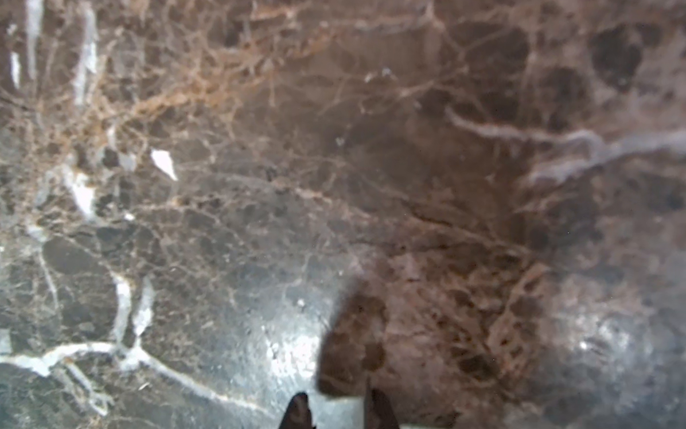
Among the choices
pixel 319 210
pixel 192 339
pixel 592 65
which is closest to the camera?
pixel 592 65

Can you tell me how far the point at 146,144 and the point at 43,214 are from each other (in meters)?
0.047

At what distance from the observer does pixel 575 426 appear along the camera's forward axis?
0.290 ft

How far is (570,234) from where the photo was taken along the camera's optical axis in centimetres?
7.6

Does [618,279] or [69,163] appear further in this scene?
[69,163]

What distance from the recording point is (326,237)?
0.297ft

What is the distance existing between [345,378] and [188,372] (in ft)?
0.160

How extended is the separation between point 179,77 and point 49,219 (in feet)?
0.210

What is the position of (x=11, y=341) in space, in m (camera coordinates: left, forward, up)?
(0.118, 0.137, -0.042)

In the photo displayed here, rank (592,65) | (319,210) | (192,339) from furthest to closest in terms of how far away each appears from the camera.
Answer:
(192,339) → (319,210) → (592,65)

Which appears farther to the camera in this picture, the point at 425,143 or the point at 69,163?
the point at 69,163

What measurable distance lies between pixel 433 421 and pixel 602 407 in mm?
36

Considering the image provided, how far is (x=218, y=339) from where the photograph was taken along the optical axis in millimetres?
109

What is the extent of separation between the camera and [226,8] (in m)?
0.080

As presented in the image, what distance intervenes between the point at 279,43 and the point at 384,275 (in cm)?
5.3

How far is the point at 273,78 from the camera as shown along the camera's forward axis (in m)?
0.082

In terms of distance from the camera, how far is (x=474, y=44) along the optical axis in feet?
0.230

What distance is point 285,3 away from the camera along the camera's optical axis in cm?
7.6

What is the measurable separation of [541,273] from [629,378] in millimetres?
27

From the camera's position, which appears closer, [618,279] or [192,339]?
[618,279]

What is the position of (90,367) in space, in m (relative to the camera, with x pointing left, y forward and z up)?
(0.084, 0.129, -0.047)

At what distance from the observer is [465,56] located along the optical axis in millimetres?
71

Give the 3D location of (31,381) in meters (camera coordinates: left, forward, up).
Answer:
(0.113, 0.140, -0.056)
